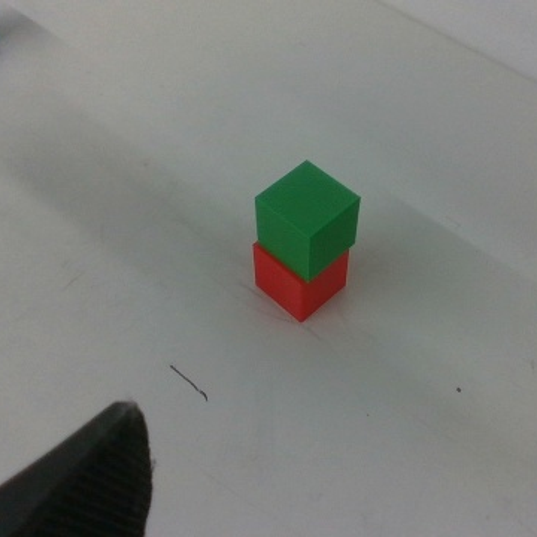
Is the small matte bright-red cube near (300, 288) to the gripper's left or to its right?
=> Left.
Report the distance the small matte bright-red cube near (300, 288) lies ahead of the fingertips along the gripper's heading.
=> Roughly 339 mm.
